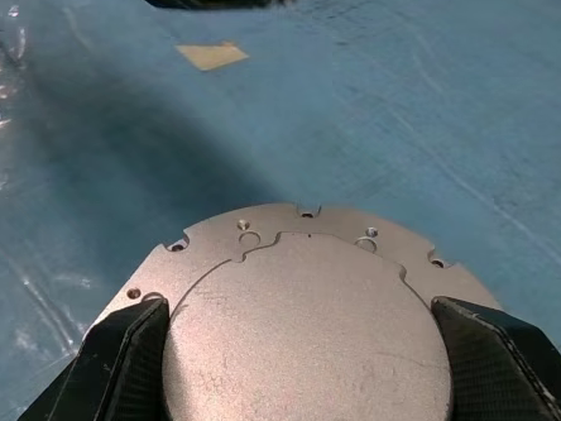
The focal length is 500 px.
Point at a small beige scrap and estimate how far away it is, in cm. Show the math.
Position in the image: (207, 57)
Endpoints: (187, 58), (245, 54)
Apparent size = √((245 - 187)² + (58 - 54)²) = 58 px
Physical size ≈ 2.7 cm
Distance from the camera = focal length × physical size / apparent size = 500 × 2.7 / 58 = 23.3 cm
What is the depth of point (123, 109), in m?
0.211
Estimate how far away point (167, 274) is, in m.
0.108
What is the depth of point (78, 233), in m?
0.166
